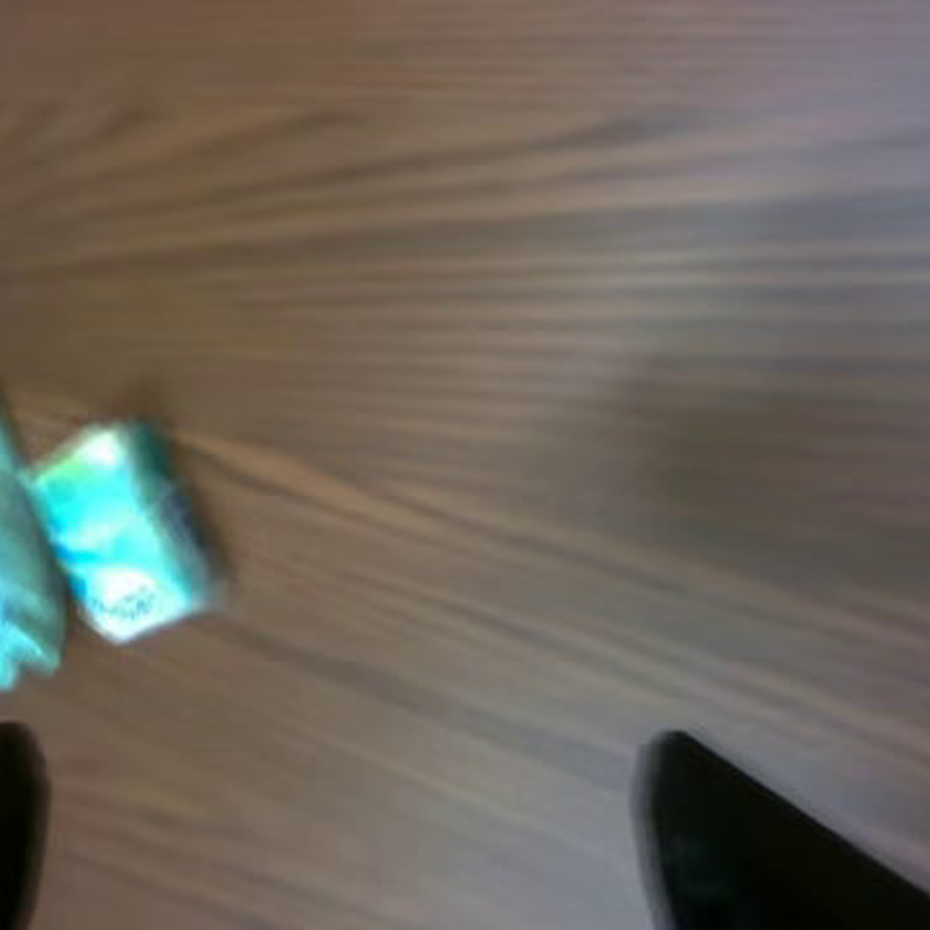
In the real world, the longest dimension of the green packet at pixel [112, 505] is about 8.2 cm.
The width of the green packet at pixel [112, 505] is 5.8 cm.
